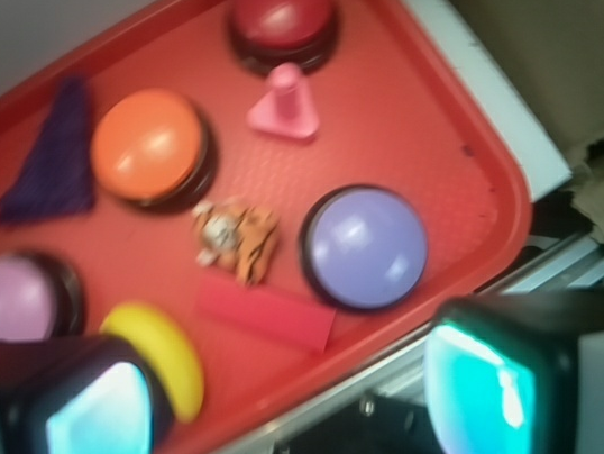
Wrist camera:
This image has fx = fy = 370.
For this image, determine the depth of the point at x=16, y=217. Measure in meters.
Looks like 0.253 m.
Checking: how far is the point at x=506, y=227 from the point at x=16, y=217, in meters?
They're about 0.352 m apart.
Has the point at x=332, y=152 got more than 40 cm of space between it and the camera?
No
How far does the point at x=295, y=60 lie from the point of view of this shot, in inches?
Approximately 10.3 in.
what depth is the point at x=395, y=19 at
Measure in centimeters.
Maybe 27.3 cm.
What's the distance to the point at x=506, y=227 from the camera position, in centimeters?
25.6 cm, roughly.
